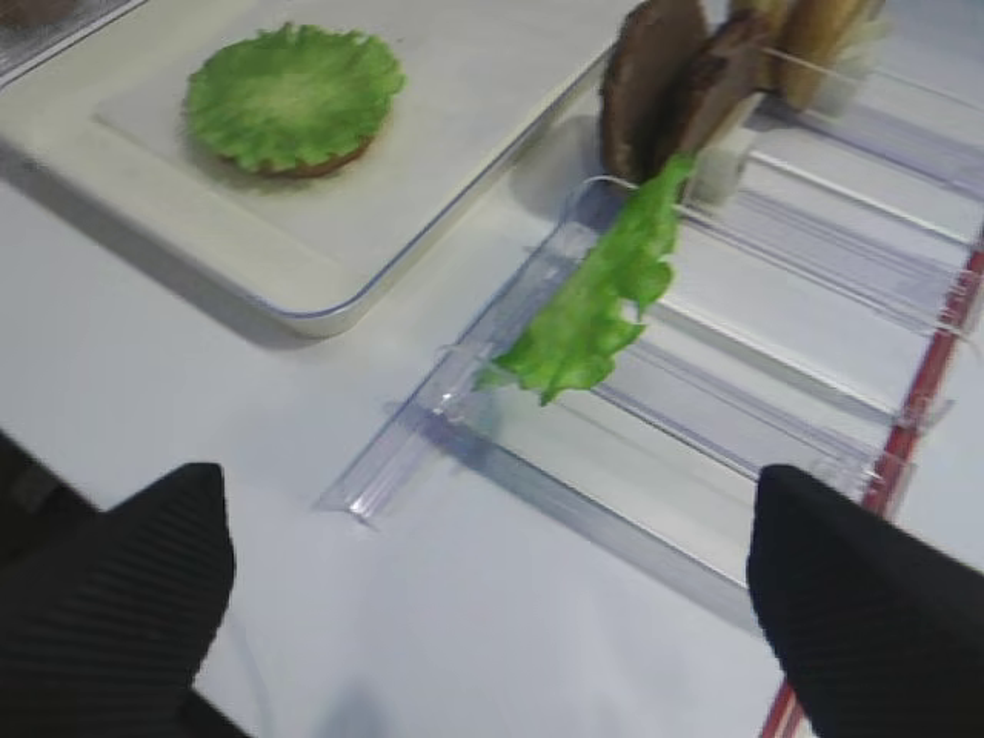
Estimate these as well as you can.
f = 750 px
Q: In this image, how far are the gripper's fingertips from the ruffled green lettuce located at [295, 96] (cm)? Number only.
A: 34.2
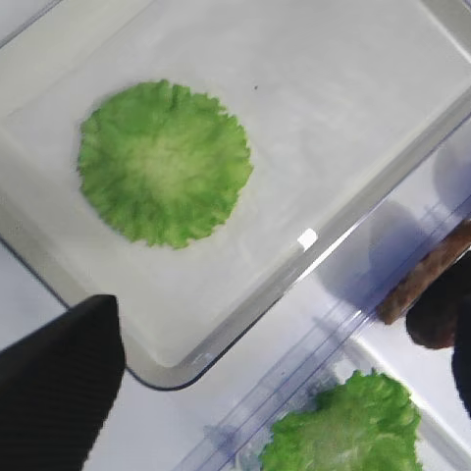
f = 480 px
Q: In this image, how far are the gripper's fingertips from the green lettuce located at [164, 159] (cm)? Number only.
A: 23.8
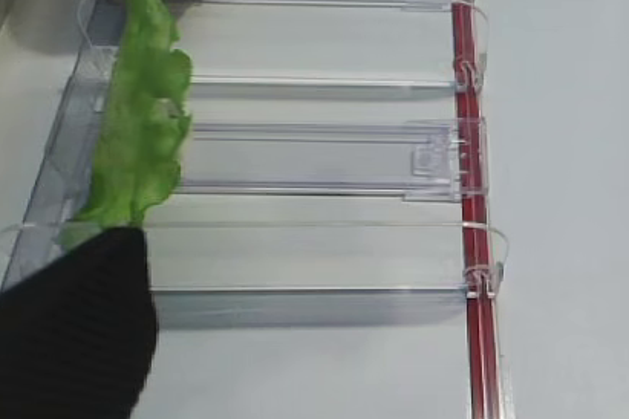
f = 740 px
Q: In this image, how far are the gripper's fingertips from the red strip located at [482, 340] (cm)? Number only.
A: 17.7
